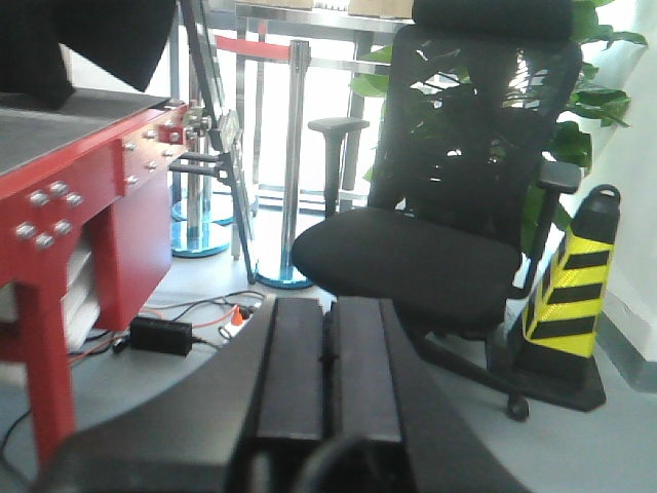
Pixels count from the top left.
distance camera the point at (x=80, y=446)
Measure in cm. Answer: I'd say 6.2 cm.
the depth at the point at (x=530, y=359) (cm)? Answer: It's roughly 148.7 cm from the lens.
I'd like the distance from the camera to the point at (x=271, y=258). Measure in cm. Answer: I'd say 206.6 cm.
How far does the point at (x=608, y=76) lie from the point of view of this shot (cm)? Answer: It's 181.0 cm away.
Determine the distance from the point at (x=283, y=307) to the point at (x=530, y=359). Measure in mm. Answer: About 1560 mm apart.
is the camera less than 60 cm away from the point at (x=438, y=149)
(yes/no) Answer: No.
